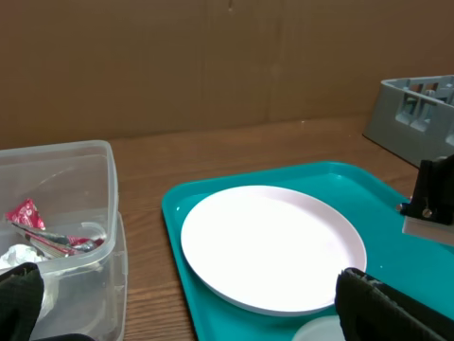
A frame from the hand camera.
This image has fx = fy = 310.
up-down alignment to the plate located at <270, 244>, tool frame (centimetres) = 14.8 down
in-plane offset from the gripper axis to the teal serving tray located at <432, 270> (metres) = 0.244 to the right; 0.152 down
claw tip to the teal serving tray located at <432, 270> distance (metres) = 0.329
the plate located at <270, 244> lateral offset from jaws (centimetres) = 8.8 to the right
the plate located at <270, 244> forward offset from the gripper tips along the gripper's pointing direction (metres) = 0.197
